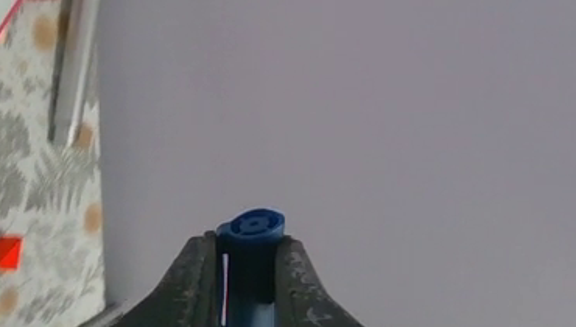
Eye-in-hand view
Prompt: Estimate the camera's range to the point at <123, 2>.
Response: approximately 0.839 m

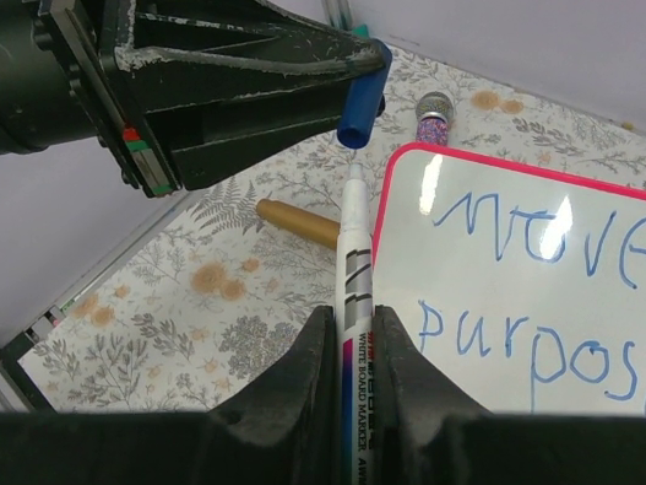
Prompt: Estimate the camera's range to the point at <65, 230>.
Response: approximately 0.745 m

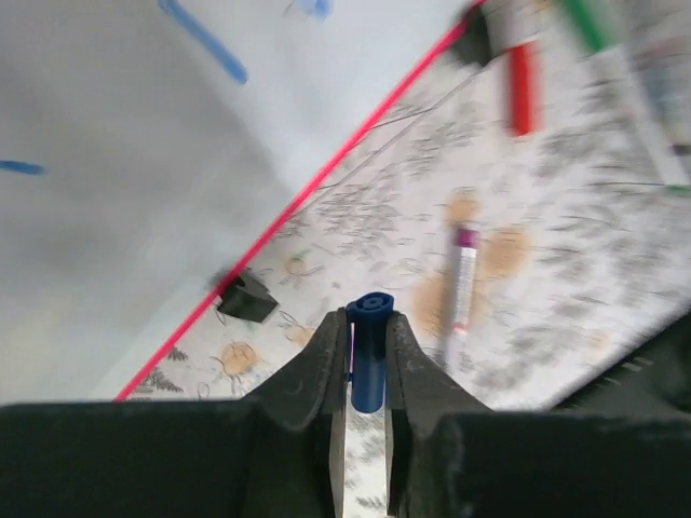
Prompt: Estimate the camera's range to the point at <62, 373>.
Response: approximately 0.172 m

